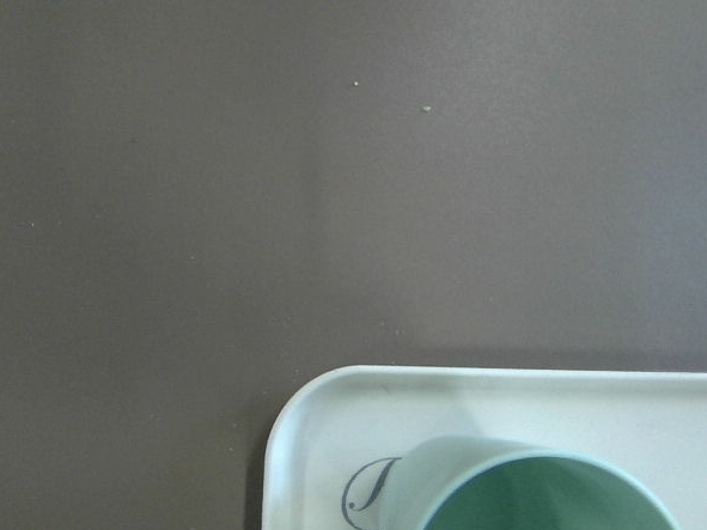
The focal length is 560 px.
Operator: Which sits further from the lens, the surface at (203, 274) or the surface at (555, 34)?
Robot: surface at (555, 34)
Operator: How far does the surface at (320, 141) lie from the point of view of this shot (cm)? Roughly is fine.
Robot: 23
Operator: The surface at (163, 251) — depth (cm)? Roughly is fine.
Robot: 21
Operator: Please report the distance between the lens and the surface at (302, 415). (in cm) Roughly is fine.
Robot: 21
